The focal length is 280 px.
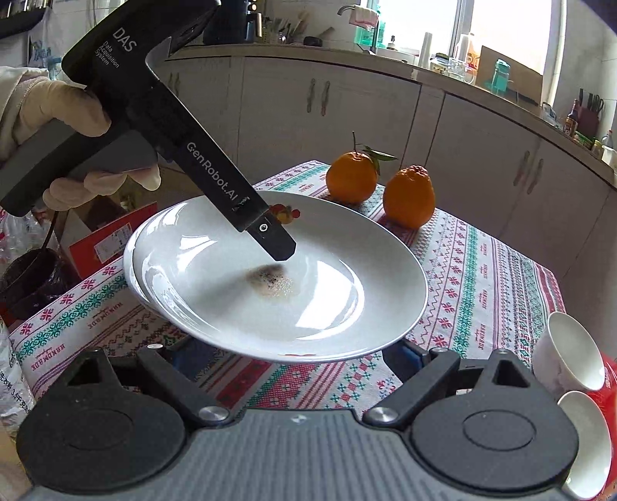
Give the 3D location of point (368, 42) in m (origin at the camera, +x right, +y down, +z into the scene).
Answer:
(0.356, -1.138, 1.118)

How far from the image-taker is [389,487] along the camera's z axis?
3.7 cm

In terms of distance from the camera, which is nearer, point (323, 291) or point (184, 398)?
point (184, 398)

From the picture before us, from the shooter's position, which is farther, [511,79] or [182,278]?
[511,79]

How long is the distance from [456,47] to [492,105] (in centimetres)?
64.0

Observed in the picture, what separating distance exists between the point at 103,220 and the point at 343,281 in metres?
1.069

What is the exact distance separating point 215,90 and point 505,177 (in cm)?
130.4

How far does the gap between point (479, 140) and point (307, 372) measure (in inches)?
38.88

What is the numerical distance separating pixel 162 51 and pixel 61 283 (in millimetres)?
807

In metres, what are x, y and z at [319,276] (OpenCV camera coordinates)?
(0.012, 0.007, 0.174)

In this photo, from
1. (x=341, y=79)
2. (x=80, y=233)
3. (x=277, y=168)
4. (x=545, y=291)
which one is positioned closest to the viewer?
(x=545, y=291)

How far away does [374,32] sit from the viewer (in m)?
1.001

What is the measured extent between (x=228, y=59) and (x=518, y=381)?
1421mm

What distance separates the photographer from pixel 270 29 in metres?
1.217

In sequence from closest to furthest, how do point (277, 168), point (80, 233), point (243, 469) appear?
point (243, 469) → point (80, 233) → point (277, 168)

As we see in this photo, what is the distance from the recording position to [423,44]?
3.187 ft

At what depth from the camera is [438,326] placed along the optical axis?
0.267 meters

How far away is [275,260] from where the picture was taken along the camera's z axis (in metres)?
0.172

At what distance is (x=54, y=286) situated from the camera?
592mm

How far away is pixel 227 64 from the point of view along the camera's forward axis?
1049 millimetres

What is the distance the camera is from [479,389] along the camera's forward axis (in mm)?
60

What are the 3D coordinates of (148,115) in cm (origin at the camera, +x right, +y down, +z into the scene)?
(-7.1, -7.1, 10.9)

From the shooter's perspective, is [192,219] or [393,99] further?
[393,99]
